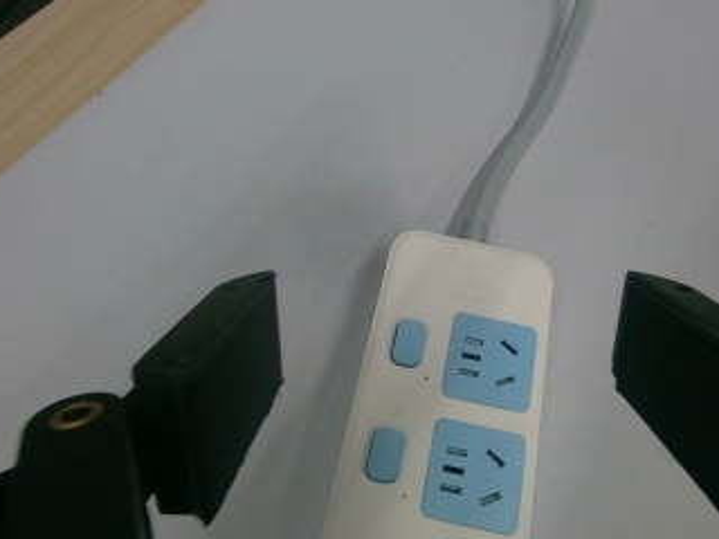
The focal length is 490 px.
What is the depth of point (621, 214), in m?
0.255
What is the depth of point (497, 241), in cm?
24.4
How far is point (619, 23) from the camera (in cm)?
30.6
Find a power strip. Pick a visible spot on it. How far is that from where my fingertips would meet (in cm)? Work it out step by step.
Where the fingertips would meet: pixel (446, 302), depth ≈ 11.4 cm
Power strip: pixel (434, 477), depth ≈ 17.4 cm
Ahead = object depth - fingertip depth = 17.4 - 11.4 = 6.0 cm
Right of the fingertips ≈ 0.1 cm
Down from the fingertips ≈ 6.7 cm
Total distance = √(ahead² + right² + down²) = √(6.0² + 0.1² + 6.7²) = 9.0 cm
